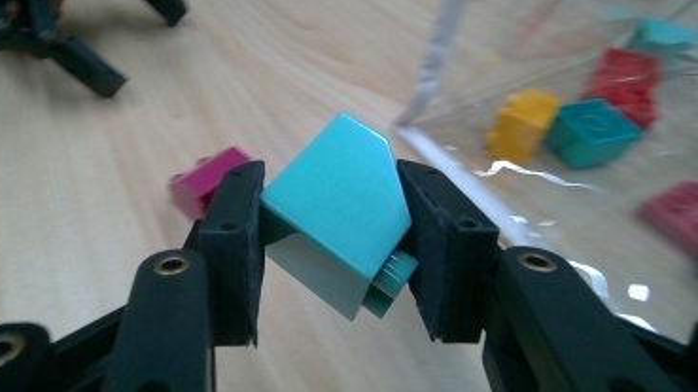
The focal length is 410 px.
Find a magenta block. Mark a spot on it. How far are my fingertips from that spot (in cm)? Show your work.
Where the fingertips would meet: at (328, 189), depth ≈ 11.2 cm
Magenta block: at (191, 186), depth ≈ 17.7 cm
Ahead = object depth - fingertip depth = 17.7 - 11.2 = 6.5 cm
Right of the fingertips ≈ -5.4 cm
Down from the fingertips ≈ 0.3 cm
Distance = √(ahead² + right² + down²) = √(6.5² + (-5.4)² + 0.3²) = 8.5 cm
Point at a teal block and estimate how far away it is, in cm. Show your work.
Location: (333, 216)
Edges: (287, 167), (414, 266)
Size in the image = √((414 - 287)² + (266 - 167)²) = 161 px
Physical size ≈ 3.5 cm
Depth = focal length × physical size / size in the image = 410 × 3.5 / 161 = 8.9 cm
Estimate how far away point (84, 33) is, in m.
0.32
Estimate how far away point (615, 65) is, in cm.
26.3
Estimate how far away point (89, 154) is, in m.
0.23
